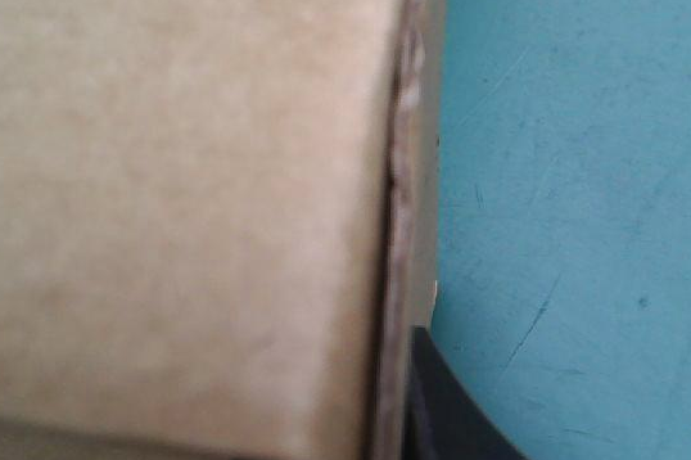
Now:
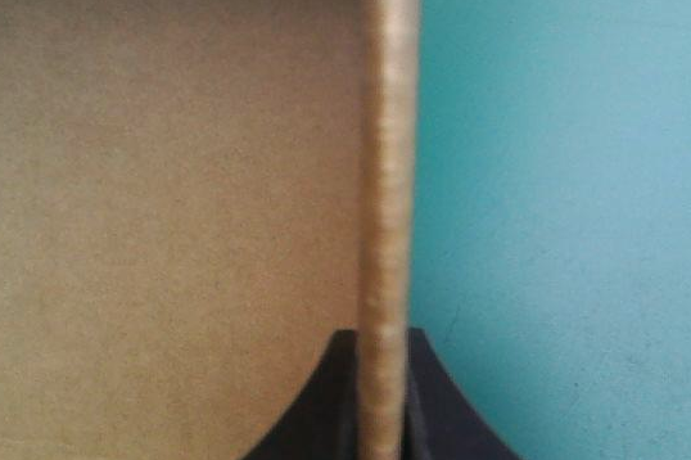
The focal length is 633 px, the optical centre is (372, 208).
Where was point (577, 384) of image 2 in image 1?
[475, 73]
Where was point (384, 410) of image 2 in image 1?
moved
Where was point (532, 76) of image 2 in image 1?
out of view
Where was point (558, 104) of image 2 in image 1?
out of view
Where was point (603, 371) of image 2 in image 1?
[509, 57]
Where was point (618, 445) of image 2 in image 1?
[518, 137]
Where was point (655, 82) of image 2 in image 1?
out of view
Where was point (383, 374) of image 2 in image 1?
moved
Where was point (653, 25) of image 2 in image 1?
out of view
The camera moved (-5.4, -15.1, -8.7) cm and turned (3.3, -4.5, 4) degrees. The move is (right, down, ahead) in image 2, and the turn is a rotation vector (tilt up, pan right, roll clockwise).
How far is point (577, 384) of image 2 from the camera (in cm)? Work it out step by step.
Same point in image 1: (475, 73)
Lens distortion: small
Without the rotation = (475, 73) rotated by (-3.3, 4.5, -4) degrees = (517, 100)
Parallax in y = 100 - 384 = -284 px
Pixels from centre = 100 - 208 = -108 px
Depth = (focal length * move down - pixels from centre * move ahead) / parallax = (633 * (-15.1) - (-108) * (-8.7)) / (-284) = (-9558.3 - 939.6) / (-284) = -10497.9 / (-284) = 37.0 cm
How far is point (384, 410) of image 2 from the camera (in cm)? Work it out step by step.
Same point in image 1: it moved, so can't triangulate
Estimated depth: about 8.4 cm
